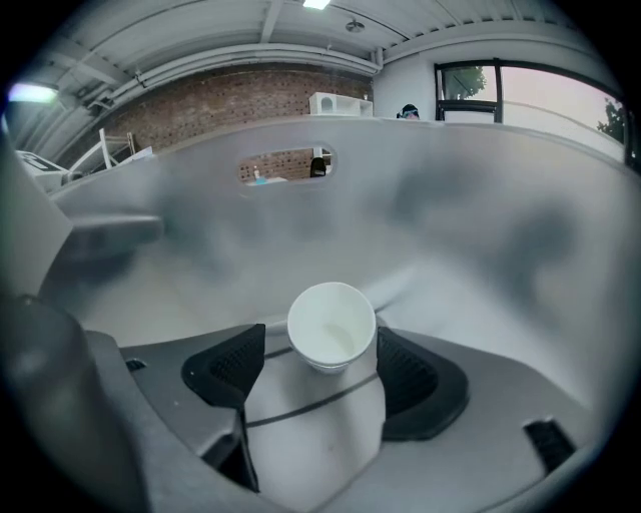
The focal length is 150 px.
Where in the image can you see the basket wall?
[451, 219]

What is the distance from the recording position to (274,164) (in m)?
2.04

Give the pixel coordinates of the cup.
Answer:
(332,326)
